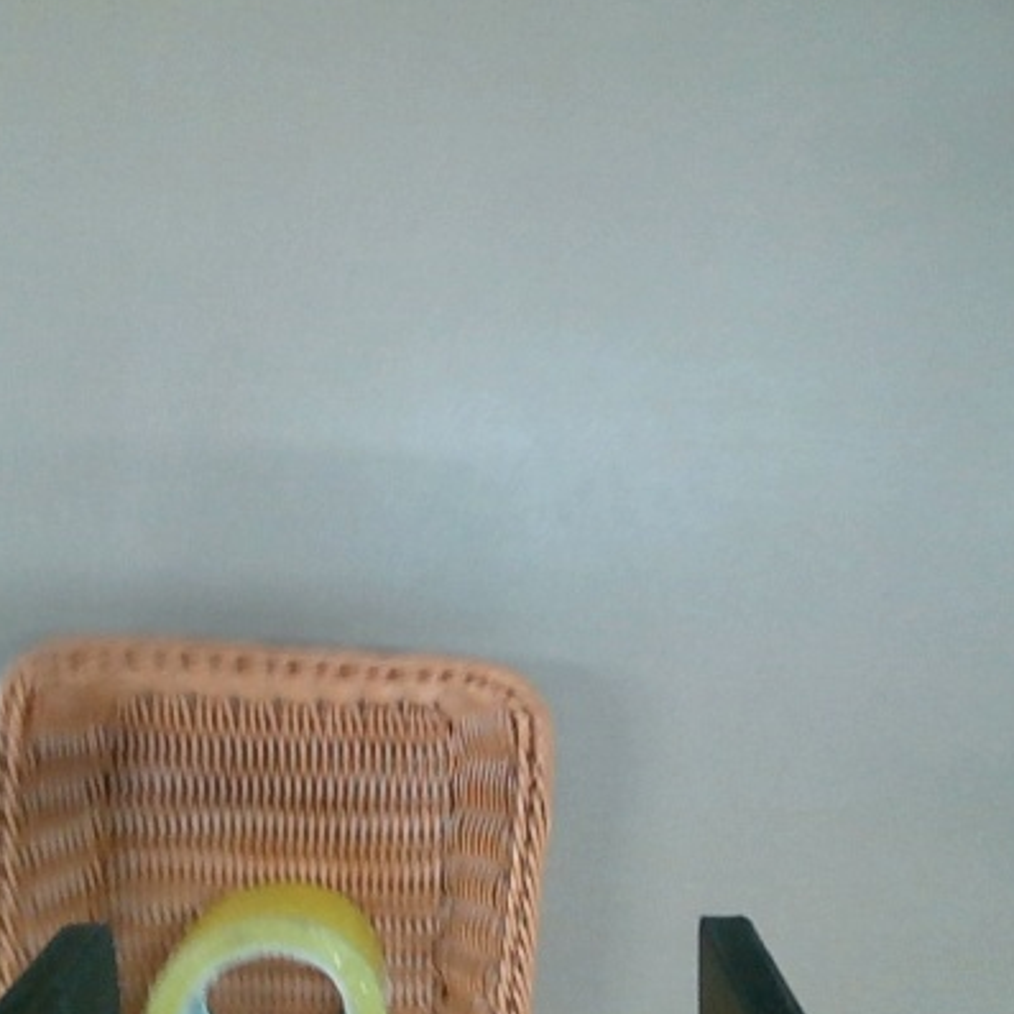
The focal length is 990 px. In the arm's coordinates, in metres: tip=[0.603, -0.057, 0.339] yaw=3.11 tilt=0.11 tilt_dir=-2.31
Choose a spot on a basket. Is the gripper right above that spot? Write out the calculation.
Basket: at (3, 803)
Where the gripper would land: (401, 687)
Offset right in the image ≈ -0.171 m
Offset up in the image ≈ -0.043 m
Image right, in the arm's axes = (cos(yaw), sin(yaw)) = (cos(3.11), sin(3.11)) = (-1.000, 0.032)
Image up, in the arm's axes = (-sin(yaw), cos(yaw)) = (-0.032, -1.000)
Move = offset right * image right + offset up * image up = -0.171 * (-1.000, 0.032) + (-0.043) * (-0.032, -1.000) = (0.172, 0.038) m
Goal = tip + move = (0.603, -0.057) + (0.172, 0.038) = (0.775, -0.019) m
Distance to move = sqrt(0.172^2 + 0.038^2) = 0.176 m
Lined up (within 0.02 m)? 0.176 >= 0.02, so no
